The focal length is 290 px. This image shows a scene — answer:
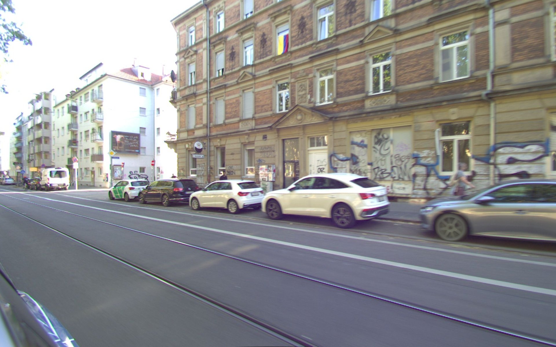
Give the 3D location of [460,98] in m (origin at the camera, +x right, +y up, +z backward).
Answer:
(7.70, 2.99, -11.94)

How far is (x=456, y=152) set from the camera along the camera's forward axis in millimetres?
15483

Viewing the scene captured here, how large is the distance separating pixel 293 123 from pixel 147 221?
10.5 m

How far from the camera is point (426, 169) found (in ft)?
42.8

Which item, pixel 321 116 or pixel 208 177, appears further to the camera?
pixel 208 177

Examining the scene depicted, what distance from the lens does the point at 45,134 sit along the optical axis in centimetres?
5566

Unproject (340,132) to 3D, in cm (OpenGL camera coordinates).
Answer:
(367, 211, -1575)

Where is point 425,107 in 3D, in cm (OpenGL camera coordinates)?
(683, 284, -1301)

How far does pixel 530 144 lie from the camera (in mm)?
10624

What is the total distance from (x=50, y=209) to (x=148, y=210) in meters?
4.71

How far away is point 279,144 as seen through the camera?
61.1 ft

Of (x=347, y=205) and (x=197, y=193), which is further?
(x=197, y=193)

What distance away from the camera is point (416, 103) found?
13236 mm

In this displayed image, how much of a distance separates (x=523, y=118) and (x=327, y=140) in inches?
403

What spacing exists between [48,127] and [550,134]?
7309cm

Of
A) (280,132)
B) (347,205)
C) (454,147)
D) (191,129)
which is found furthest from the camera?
(191,129)

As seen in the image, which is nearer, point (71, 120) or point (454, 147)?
point (454, 147)

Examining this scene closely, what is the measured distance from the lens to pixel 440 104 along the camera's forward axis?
492 inches

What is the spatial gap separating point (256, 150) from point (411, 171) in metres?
10.1

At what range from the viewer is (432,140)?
42.1 ft

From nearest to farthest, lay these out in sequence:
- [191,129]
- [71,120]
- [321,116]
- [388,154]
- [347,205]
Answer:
[347,205] < [388,154] < [321,116] < [191,129] < [71,120]

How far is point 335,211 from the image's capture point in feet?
29.5

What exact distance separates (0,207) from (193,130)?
13172 mm
